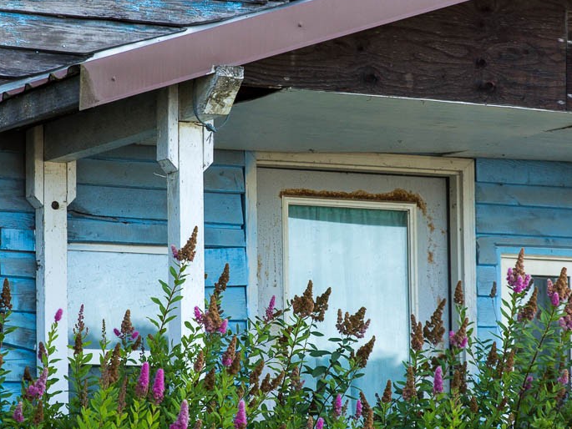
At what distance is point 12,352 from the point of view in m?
10.4

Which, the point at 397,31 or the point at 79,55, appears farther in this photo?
the point at 79,55

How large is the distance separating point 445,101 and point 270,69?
94cm

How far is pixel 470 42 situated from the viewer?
937 centimetres

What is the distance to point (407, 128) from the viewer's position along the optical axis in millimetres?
10499

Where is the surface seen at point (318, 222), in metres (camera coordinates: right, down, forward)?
(0.17, 0.04, 12.18)

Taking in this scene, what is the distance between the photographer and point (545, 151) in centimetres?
1196

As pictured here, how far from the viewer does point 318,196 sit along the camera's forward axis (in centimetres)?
1212

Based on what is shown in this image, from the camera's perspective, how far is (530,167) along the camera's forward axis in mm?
12706

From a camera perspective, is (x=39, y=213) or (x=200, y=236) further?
(x=39, y=213)

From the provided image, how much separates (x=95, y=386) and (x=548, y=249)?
3.11 meters

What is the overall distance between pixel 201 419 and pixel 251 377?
0.45 m

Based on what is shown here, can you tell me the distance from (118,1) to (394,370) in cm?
256

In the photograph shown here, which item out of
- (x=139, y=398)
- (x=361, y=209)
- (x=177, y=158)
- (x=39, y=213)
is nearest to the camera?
(x=139, y=398)

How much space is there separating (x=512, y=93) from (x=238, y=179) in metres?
2.34

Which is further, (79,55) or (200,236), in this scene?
(79,55)

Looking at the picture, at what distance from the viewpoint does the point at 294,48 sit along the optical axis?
855 centimetres

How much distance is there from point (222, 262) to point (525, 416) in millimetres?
3563

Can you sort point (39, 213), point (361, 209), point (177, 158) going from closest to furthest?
1. point (177, 158)
2. point (39, 213)
3. point (361, 209)

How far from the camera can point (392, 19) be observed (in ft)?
29.0

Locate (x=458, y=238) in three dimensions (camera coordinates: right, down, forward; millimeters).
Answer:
(939, 130, 12411)

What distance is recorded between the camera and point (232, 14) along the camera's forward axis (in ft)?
38.4

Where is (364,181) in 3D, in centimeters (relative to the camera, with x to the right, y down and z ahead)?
(42, -18, 1231)
